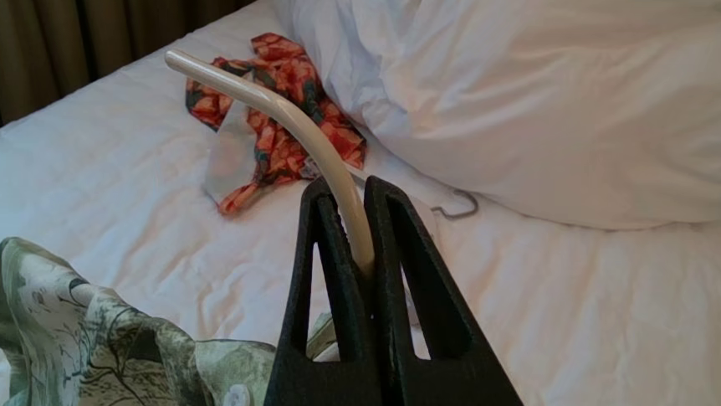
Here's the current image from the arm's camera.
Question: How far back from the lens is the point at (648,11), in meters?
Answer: 0.809 meters, roughly.

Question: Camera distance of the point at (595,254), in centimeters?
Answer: Maybe 87.5 centimeters.

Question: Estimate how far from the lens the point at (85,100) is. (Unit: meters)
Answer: The depth is 0.980 meters.

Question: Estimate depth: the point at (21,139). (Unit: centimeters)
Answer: Approximately 88.3 centimeters.

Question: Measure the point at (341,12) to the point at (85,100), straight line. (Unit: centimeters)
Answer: Approximately 51.1 centimeters.

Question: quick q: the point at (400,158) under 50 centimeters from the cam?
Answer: no

